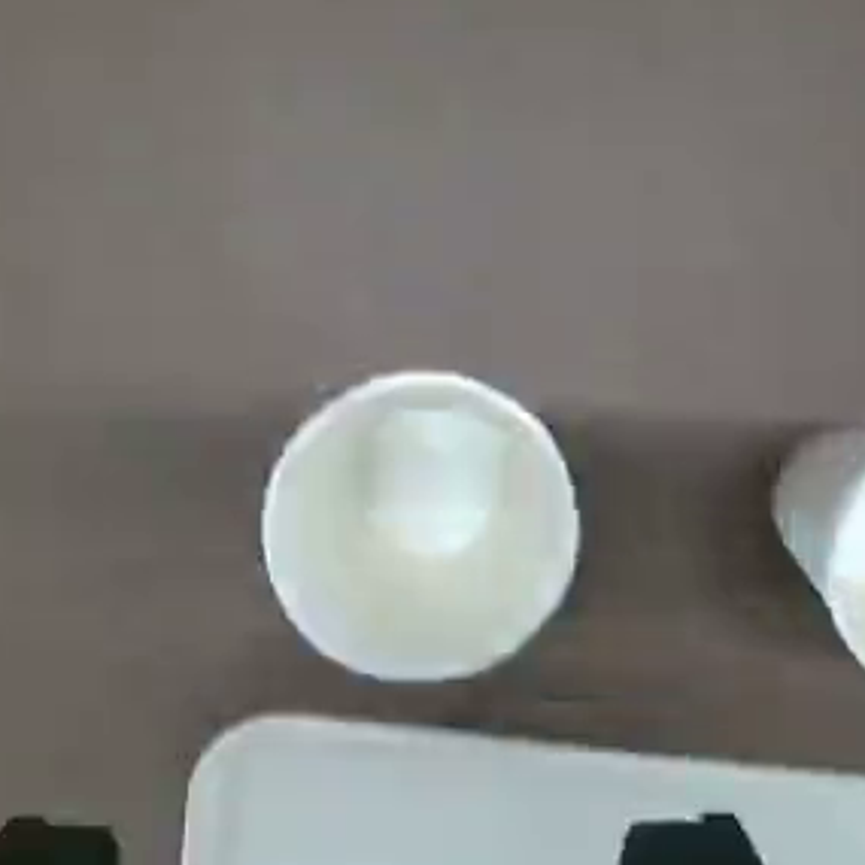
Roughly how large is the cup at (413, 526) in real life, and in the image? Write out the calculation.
True size ≈ 7.9 cm
Edge pixels: (262, 526), (578, 526)
Size in the image = 578 − 262 = 316 px
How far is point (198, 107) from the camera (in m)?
0.389
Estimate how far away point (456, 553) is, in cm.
39.7
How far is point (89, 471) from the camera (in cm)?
40.1
